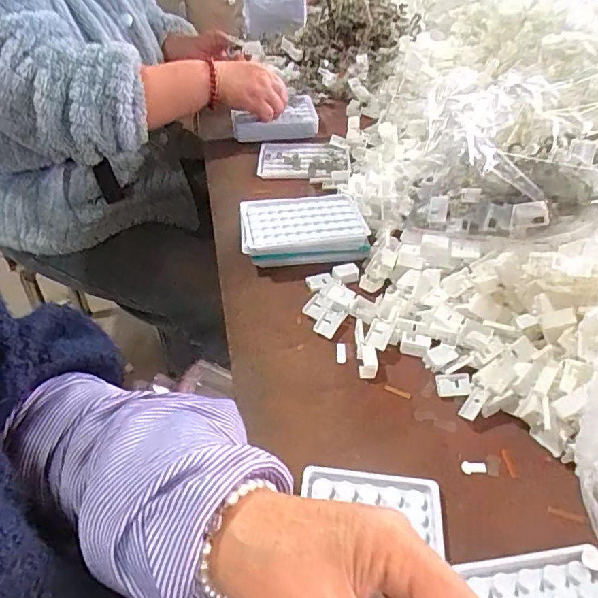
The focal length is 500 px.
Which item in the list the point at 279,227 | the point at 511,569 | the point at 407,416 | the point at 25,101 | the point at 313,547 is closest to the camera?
the point at 313,547

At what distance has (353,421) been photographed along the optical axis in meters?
0.393

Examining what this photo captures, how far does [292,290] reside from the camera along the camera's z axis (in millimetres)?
514

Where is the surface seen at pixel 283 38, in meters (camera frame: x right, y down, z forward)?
(-0.032, -0.525, 0.993)

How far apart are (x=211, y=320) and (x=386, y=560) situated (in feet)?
2.404

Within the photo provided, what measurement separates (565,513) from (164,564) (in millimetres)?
275

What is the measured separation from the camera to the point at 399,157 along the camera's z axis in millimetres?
667

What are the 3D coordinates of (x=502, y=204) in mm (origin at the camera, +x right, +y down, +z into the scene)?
(202, -94, 494)

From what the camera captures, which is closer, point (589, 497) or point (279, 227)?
point (589, 497)

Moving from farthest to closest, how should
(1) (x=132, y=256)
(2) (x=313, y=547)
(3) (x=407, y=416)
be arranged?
(1) (x=132, y=256)
(3) (x=407, y=416)
(2) (x=313, y=547)

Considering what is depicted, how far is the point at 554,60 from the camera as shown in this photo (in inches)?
27.30

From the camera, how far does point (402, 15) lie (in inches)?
40.64

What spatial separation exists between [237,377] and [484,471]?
20.9 centimetres

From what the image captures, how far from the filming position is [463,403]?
1.331 feet

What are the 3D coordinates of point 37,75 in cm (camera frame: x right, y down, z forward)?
(-33.5, -28.6, 62.7)

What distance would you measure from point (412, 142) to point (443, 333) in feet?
1.151

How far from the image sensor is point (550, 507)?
348 millimetres

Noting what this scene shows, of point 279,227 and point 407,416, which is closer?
point 407,416

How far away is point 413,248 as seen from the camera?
50.1 cm

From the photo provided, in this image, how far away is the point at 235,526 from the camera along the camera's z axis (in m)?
0.221

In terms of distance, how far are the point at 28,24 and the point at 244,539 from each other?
69.6 centimetres

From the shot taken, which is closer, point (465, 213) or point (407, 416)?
point (407, 416)

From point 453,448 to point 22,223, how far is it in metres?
0.786
